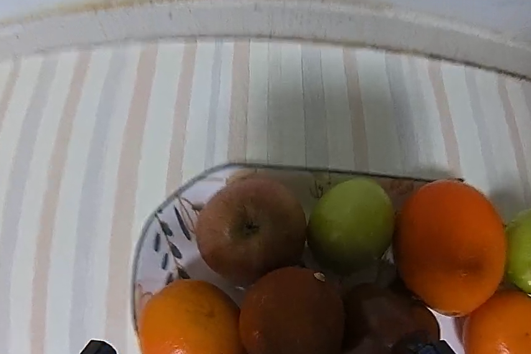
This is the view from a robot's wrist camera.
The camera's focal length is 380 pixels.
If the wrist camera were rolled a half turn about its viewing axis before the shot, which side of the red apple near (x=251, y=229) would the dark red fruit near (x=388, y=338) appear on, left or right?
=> Left.
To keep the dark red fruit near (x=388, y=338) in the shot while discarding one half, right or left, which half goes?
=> Left.
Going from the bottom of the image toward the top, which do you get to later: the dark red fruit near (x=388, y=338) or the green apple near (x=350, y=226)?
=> The green apple.
